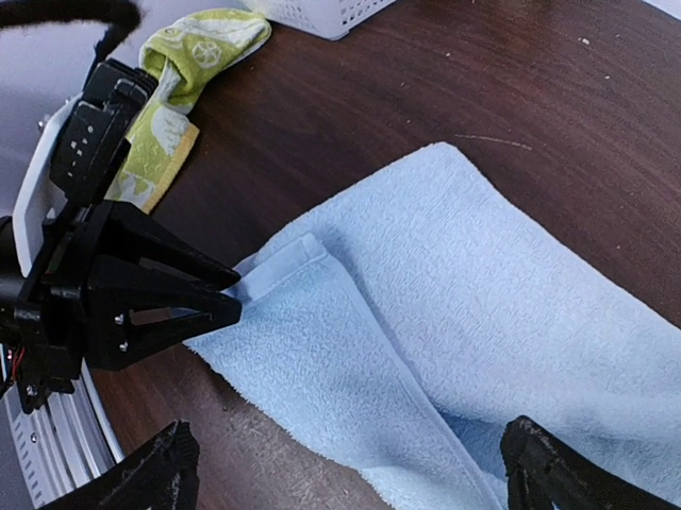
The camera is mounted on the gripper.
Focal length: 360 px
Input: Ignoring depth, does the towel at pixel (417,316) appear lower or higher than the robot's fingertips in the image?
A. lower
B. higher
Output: B
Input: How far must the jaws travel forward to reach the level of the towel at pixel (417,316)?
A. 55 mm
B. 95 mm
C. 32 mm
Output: B
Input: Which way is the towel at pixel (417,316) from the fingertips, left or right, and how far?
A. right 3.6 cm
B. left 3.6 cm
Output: A
